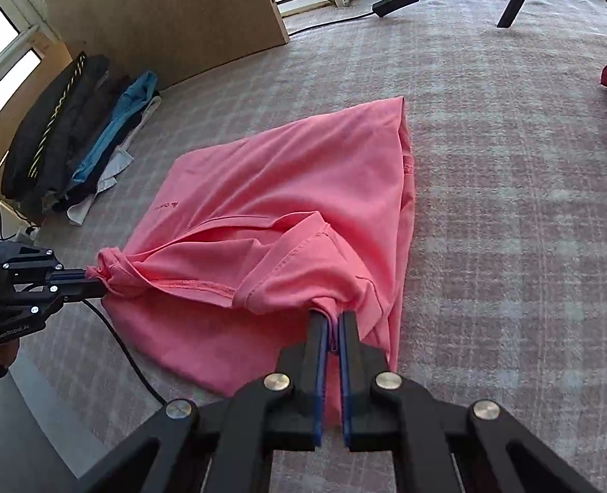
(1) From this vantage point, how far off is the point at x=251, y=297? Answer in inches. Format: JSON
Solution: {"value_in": 5.5}
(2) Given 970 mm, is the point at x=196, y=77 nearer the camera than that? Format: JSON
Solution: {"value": true}
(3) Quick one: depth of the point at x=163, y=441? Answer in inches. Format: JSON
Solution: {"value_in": 2.2}
